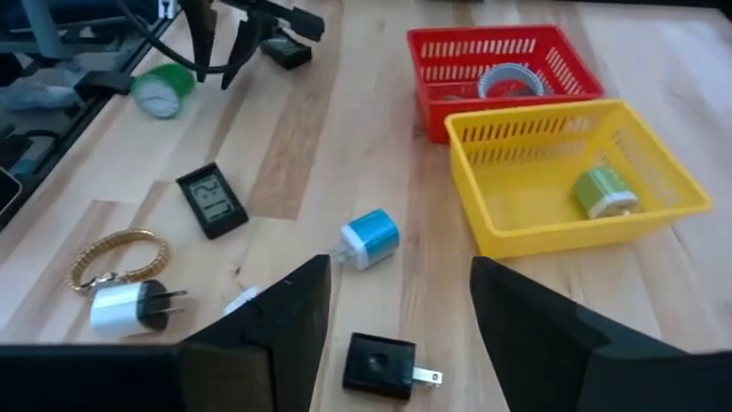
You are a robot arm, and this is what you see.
Check whether the end effector's approach axis comes within 0.044 m of the black plug block. True or false? false
If the gripper moves 0.092 m in the direction it points, is it still short of the blue-and-white charger, or not? True or false? true
Determine the axial distance between the fingertips and the black plug block. (Unit: metres) Tell me briefly. 0.065 m along the approach axis.
To aim at the white plug, where should the TCP go, across and up or down? (Unit: metres) Tell me briefly. That's 0.160 m to the left and 0.083 m down.
How far should the end effector advance along its axis to be level with the white plug? (Unit: metres) Tell me briefly. Still 0.096 m.
